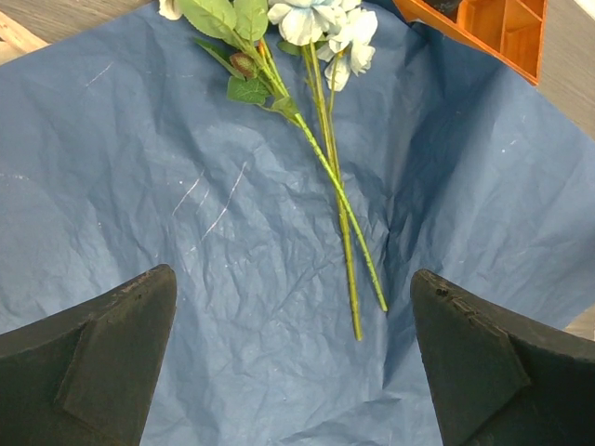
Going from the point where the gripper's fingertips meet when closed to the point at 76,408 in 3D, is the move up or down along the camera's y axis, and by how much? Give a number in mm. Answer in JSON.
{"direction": "down", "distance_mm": 19}

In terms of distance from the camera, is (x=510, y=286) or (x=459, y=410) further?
(x=510, y=286)

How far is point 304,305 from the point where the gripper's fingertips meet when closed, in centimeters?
25.2

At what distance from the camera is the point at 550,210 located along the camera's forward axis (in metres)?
0.357

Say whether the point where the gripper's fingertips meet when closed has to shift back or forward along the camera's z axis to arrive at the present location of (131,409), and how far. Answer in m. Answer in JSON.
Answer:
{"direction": "back", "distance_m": 0.040}

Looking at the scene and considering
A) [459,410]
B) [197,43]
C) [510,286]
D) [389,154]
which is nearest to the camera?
[459,410]

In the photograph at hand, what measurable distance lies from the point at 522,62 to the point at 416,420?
48.0 centimetres

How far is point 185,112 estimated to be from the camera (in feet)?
1.067

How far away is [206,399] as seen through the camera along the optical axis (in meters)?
0.341

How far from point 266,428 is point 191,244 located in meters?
0.189

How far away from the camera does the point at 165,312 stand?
136mm

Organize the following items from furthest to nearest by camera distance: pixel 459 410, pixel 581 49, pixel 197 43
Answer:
pixel 581 49
pixel 197 43
pixel 459 410

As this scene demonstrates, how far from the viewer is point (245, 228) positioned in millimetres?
358

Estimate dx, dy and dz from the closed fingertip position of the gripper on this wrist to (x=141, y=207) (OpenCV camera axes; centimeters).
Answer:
(-11.3, -3.0, 14.8)

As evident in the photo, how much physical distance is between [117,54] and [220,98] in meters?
0.085

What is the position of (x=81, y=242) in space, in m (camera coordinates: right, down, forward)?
(-0.143, 0.013, 0.264)

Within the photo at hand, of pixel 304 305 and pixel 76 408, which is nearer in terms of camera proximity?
pixel 76 408

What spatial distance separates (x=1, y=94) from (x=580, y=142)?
42.4 cm

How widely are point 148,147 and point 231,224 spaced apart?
93mm

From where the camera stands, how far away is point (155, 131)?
1.005 ft

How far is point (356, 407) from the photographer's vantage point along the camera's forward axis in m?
0.427

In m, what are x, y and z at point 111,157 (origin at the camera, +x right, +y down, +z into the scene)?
(-0.131, -0.046, 0.281)

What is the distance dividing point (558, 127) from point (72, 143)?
1.227 feet

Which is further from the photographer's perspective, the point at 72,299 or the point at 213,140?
the point at 213,140

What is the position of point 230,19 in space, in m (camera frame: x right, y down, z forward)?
(-0.052, -0.157, 0.308)

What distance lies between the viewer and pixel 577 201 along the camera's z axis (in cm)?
35.0

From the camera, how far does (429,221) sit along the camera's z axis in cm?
39.3
